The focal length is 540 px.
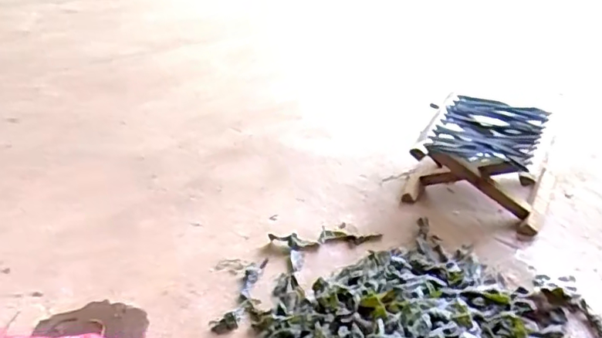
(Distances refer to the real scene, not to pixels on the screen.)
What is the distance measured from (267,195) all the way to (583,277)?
610 mm

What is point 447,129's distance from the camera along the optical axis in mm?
1058

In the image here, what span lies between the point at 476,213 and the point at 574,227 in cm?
17.5

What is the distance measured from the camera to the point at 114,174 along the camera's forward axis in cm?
121.0

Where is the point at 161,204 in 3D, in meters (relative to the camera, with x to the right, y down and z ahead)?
(-0.290, 0.073, 1.124)

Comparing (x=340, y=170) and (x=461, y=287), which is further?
(x=340, y=170)

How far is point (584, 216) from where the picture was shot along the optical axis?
3.416 ft

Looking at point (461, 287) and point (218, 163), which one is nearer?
point (461, 287)

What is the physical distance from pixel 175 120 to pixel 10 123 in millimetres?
467

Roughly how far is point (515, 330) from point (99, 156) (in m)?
0.945

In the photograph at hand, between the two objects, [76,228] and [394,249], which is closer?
[394,249]

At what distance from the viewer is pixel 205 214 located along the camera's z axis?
1097 mm

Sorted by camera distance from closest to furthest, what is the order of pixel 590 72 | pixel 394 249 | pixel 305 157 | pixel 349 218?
pixel 394 249
pixel 349 218
pixel 305 157
pixel 590 72

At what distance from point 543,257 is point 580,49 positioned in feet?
3.710

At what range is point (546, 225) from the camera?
1.001 metres

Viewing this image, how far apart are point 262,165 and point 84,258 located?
16.42 inches

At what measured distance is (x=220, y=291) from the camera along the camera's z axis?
0.918 m

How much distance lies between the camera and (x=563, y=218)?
102.7cm

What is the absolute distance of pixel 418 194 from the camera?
1120 millimetres

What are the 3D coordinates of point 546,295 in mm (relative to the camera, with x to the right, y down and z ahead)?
(381, 198, 841)

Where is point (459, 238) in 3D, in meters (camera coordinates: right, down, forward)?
(0.294, 0.128, 1.003)

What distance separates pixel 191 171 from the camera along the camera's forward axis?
1.219 m

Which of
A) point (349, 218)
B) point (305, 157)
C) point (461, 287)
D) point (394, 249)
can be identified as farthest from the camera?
point (305, 157)
